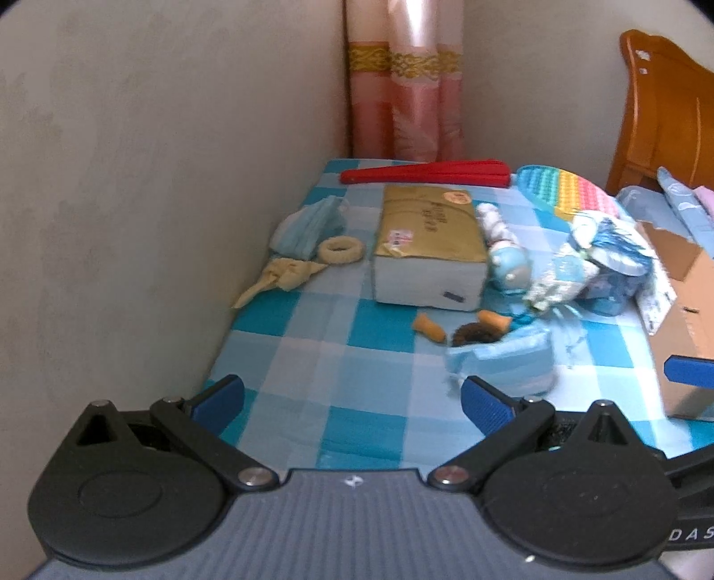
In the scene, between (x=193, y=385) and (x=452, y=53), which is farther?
(x=452, y=53)

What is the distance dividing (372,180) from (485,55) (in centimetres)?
87.2

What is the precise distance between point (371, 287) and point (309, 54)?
35.9 centimetres

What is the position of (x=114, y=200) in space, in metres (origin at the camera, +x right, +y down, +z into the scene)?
(-0.132, -0.055, 0.142)

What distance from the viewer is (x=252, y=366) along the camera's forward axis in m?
0.262

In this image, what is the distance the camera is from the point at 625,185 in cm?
86.2

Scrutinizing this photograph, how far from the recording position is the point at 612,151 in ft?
3.054

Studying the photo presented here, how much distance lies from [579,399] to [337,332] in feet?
0.713

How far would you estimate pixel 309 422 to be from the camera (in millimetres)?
225

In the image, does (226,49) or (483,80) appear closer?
(226,49)

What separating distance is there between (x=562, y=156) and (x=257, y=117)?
124.4 centimetres

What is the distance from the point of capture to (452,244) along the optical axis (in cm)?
26.8

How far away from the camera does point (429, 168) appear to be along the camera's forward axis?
49.5 cm

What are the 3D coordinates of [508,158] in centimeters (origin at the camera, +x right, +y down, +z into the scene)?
(60.4, -55.0, 110.8)

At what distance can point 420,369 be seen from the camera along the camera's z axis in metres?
0.255

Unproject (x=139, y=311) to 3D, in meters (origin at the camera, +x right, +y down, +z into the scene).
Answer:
(-0.134, 0.007, 0.177)

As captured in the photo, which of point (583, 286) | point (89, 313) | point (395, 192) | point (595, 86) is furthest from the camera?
point (595, 86)

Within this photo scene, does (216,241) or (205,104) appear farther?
(216,241)

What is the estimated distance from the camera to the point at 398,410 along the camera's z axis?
9.06 inches

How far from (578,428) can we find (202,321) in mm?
259

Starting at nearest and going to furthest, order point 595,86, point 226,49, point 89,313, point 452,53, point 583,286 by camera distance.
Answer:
point 89,313
point 226,49
point 583,286
point 452,53
point 595,86

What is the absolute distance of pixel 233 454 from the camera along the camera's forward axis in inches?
2.65

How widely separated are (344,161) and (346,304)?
0.359 meters
